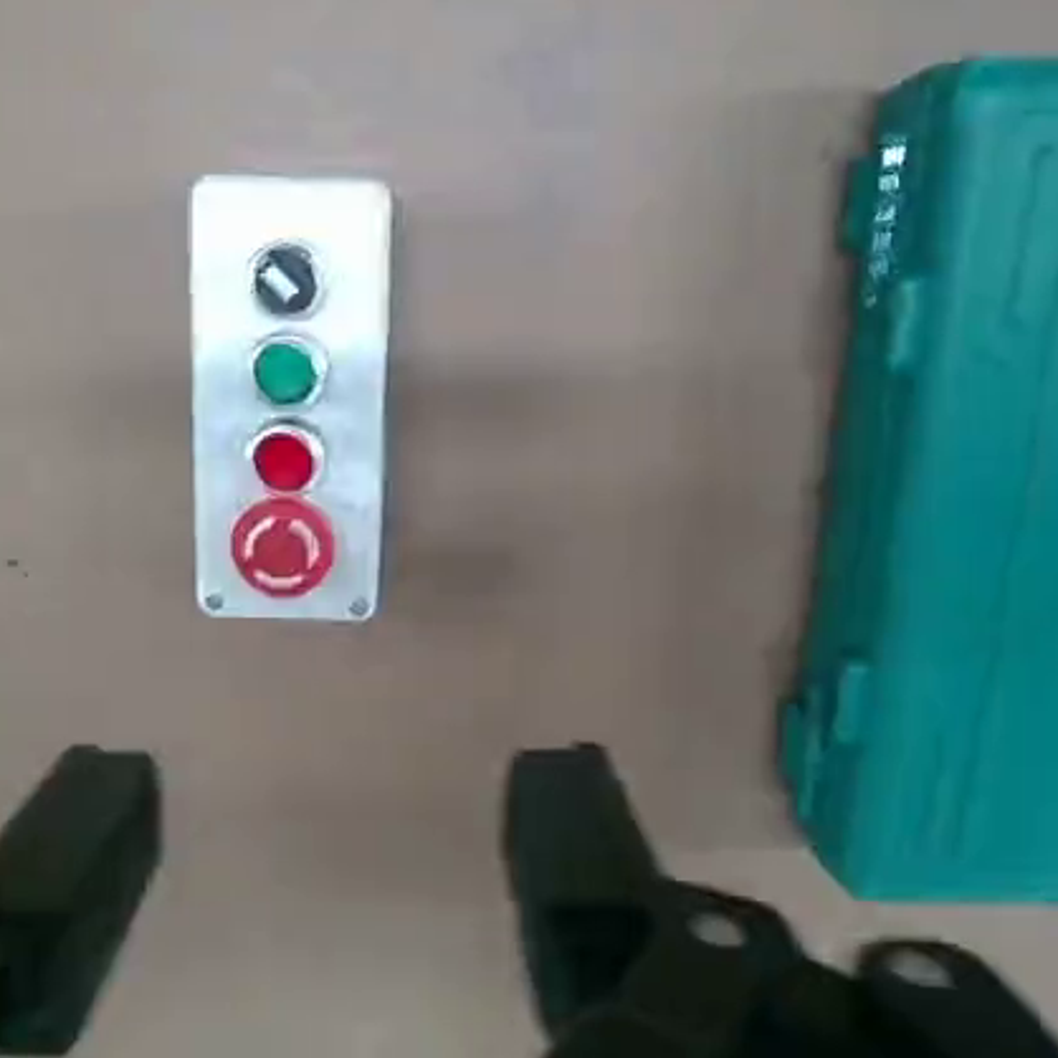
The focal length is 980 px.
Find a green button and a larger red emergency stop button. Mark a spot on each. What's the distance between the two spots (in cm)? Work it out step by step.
Green button: at (287, 373), depth ≈ 35.7 cm
Larger red emergency stop button: at (282, 545), depth ≈ 36.7 cm
Difference across the image ≈ 6.4 cm
Depth difference = 36.7 - 35.7 = 1.0 cm
Straight-line distance = √(difference across the image² + depth difference²) = √(6.4² + 1.0²) = 6.5 cm
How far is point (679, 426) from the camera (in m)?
0.440
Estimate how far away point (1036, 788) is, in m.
0.402
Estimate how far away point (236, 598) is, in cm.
38.8
